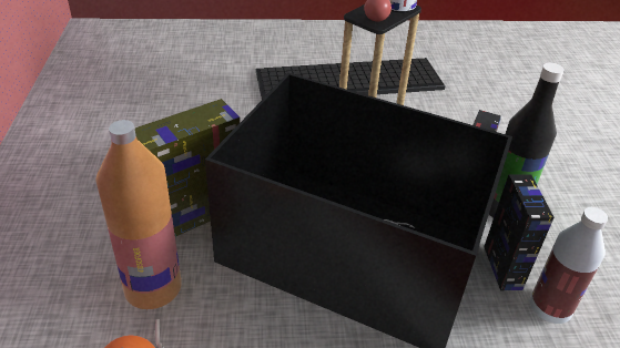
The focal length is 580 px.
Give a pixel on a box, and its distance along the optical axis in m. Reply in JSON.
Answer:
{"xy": [517, 232], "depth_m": 0.869}

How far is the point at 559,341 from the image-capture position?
34.46 inches

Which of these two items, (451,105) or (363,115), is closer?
(363,115)

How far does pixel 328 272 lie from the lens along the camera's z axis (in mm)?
842

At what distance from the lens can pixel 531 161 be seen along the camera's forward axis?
954 millimetres

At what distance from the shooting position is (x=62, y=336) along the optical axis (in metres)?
0.845

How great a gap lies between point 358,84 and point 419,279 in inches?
26.28

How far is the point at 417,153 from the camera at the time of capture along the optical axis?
969 mm

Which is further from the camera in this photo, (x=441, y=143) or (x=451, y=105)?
(x=451, y=105)

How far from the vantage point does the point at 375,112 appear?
37.58 inches

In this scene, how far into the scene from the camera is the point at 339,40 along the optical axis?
152.9 cm

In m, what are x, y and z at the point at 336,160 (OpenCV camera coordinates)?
(0.049, -0.026, 1.057)

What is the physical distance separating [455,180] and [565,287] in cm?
23.2

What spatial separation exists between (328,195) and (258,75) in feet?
1.367

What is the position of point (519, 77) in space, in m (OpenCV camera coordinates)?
(0.519, -0.241, 1.427)

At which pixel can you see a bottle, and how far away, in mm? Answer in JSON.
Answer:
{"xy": [531, 132], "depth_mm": 925}

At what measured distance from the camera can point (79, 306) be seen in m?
0.883

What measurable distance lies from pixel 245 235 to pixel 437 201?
34.9 centimetres

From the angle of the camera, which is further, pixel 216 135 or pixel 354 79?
pixel 354 79
